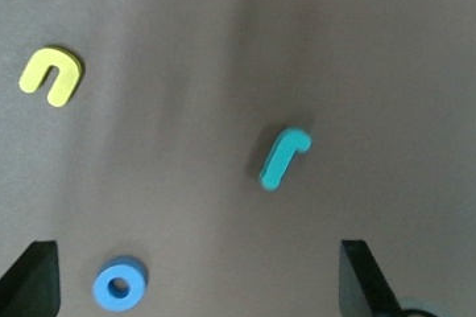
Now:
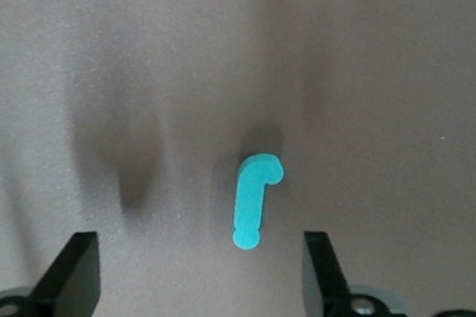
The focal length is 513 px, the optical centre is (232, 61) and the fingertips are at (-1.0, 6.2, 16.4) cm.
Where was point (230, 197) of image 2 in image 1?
[267, 151]
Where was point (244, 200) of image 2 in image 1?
[278, 156]
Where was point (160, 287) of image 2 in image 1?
[194, 203]
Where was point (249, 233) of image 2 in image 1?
[274, 178]
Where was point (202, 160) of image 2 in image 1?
[255, 120]
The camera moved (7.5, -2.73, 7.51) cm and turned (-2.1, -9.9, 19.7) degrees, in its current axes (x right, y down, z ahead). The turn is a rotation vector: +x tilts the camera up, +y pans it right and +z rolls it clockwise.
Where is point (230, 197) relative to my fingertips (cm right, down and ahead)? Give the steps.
Same point in image 1: (267, 151)
Lens distortion: small
Corrected for the turn = (267, 151) rotated by (2.1, 9.9, -19.7) degrees = (382, 102)
Parallax in x = 382 - 230 = 152 px
Pixels from centre = 382 - 232 = 150 px
Depth = (focal length * move right - pixels from centre * move ahead) / parallax = (513 * 7.5 - 150 * 7.51) / 152 = (3847.5 - 1126.5) / 152 = 2721 / 152 = 17.9 cm
Right of the camera = (x - centre x) * depth / focal length = (230 - 232) * 17.9 / 513 = -0.1 cm
Down from the camera = (y - centre y) * depth / focal length = (197 - 61) * 17.9 / 513 = 4.7 cm
Offset = (right, down, depth) - fingertips = (-0.1, 4.7, 17.9) - (-1.0, 6.2, 16.4) = (0.9, -1.5, 1.5) cm
If I closed now, would that point be between the fingertips? no
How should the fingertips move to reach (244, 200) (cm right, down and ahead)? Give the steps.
Same point in image 1: (278, 156)
Lens distortion: small
Corrected for the turn = (278, 156) rotated by (2.1, 9.9, -19.7) degrees = (395, 103)
Parallax in x = 395 - 244 = 151 px
Pixels from centre = 395 - 232 = 163 px
Depth = (focal length * move right - pixels from centre * move ahead) / parallax = (513 * 7.5 - 163 * 7.51) / 151 = (3847.5 - 1224.13) / 151 = 2623.37 / 151 = 17.4 cm
Right of the camera = (x - centre x) * depth / focal length = (244 - 232) * 17.4 / 513 = 0.4 cm
Down from the camera = (y - centre y) * depth / focal length = (200 - 61) * 17.4 / 513 = 4.7 cm
Offset = (right, down, depth) - fingertips = (0.4, 4.7, 17.4) - (-1.0, 6.2, 16.4) = (1.4, -1.5, 1.0) cm
If I closed now, would that point be between the fingertips? maybe
